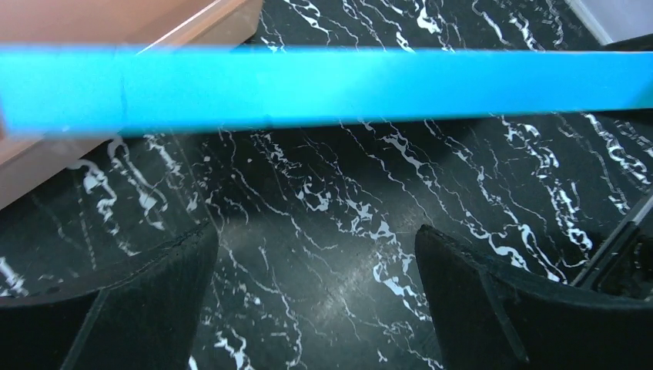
Camera-to-pixel (202,244) range?
5.2 inches
Q: distance between pixel (487,122) and pixel (175,258)?
18.8 inches
Please tell me the depth of pixel (175,258) as seen from the camera.
4.2 inches
